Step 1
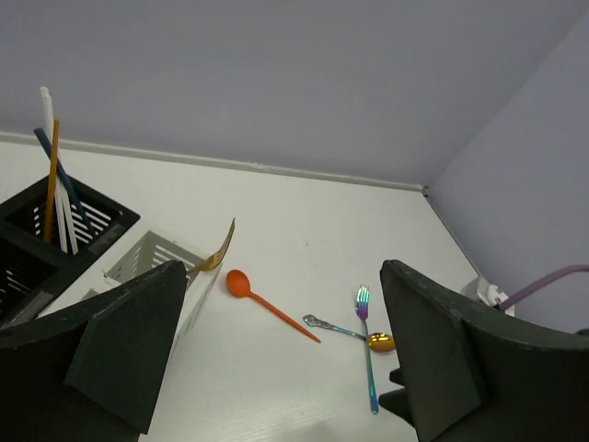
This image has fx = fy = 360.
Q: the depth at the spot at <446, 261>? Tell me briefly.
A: Looks like 84.2cm.
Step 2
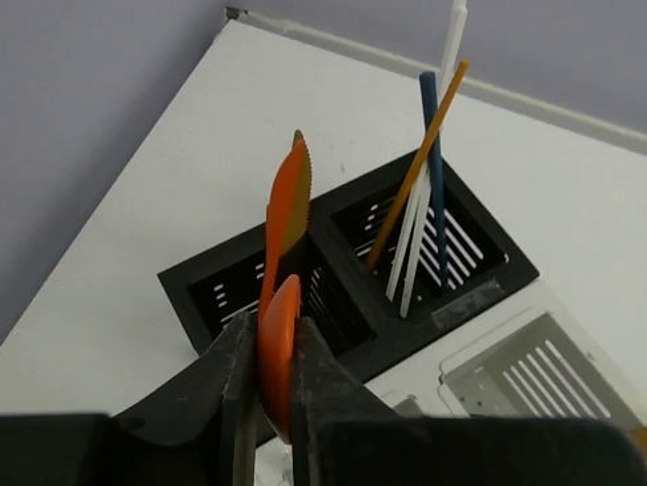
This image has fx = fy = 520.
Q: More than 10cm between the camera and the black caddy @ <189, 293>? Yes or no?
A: yes
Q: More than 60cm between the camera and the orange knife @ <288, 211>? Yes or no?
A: no
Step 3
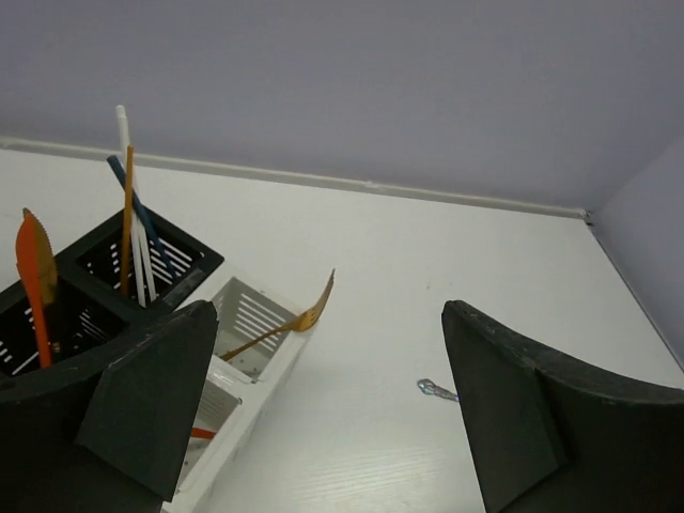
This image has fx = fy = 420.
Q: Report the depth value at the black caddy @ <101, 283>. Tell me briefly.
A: Roughly 34.1cm from the viewpoint.
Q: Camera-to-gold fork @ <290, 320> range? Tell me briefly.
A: It's roughly 39.0cm from the lens.
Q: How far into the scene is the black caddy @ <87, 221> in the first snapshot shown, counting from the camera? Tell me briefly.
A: Roughly 41.6cm from the viewpoint.
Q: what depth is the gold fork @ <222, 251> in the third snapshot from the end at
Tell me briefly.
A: Close to 38.6cm.
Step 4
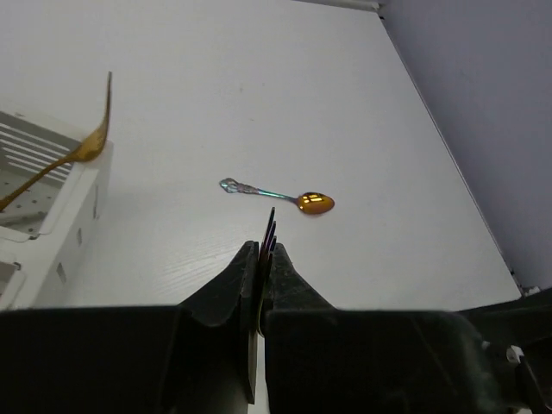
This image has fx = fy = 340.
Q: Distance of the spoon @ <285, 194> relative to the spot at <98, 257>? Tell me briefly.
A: My estimate is 24.5cm.
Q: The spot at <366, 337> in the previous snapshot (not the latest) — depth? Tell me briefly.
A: Roughly 54.8cm.
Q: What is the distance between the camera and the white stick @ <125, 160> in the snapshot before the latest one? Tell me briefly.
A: I'd estimate 35.9cm.
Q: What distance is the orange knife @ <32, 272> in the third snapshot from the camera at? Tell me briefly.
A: Looks like 31.2cm.
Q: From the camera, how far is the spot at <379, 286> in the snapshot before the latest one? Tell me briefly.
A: It's 60.6cm away.
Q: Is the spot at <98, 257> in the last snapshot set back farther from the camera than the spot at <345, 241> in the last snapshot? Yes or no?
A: no
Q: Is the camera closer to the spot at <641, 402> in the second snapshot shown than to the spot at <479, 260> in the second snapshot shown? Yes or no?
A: yes
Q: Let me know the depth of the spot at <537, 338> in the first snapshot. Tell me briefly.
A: Depth: 6.5cm.
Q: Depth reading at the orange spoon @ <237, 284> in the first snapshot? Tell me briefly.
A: It's roughly 54.1cm from the lens.
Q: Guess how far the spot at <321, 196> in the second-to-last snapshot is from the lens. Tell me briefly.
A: 68.4cm, roughly.
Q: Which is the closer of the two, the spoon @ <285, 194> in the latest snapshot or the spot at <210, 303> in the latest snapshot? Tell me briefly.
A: Looks like the spot at <210, 303> in the latest snapshot.
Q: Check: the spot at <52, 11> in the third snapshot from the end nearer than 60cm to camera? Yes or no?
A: yes
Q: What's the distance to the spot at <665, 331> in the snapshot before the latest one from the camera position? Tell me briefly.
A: Looks like 78.8cm.
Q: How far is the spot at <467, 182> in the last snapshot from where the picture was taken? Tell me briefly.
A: Around 77.1cm.
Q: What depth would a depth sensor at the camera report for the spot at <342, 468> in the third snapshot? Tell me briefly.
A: That's 43.8cm.
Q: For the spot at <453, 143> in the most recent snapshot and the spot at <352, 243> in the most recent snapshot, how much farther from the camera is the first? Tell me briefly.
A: My estimate is 27.3cm.
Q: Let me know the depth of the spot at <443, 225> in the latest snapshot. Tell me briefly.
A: Around 63.0cm.
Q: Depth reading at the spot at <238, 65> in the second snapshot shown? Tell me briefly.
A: 53.9cm from the camera.
